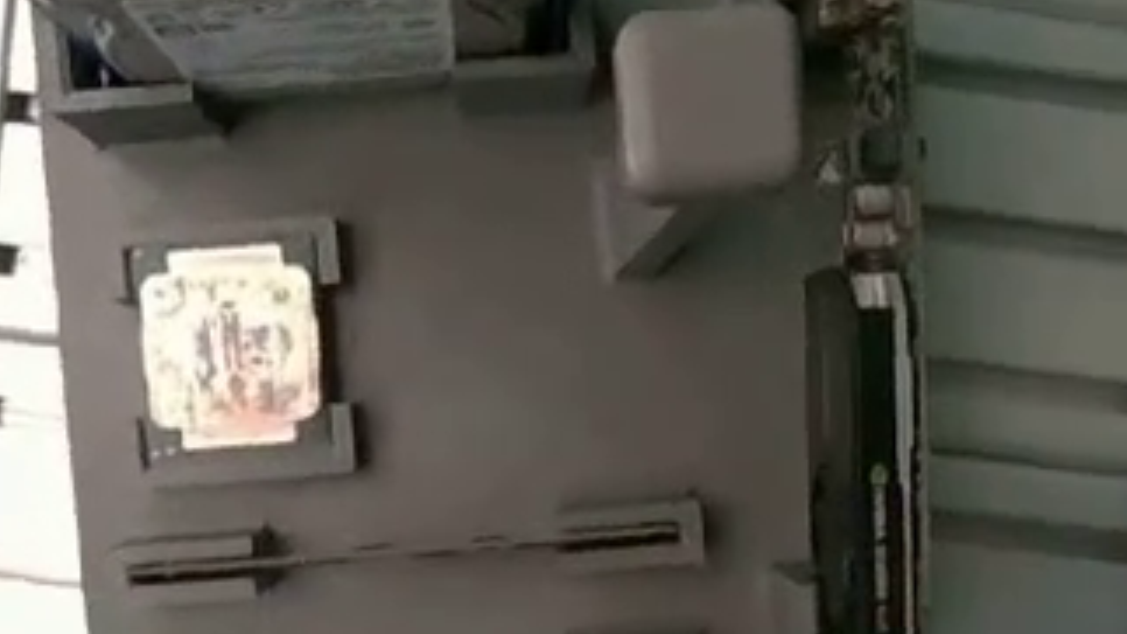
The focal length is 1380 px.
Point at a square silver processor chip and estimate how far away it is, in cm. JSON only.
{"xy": [229, 317], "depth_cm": 34.2}
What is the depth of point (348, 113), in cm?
35.3
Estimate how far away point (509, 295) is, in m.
0.36
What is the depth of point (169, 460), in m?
0.35
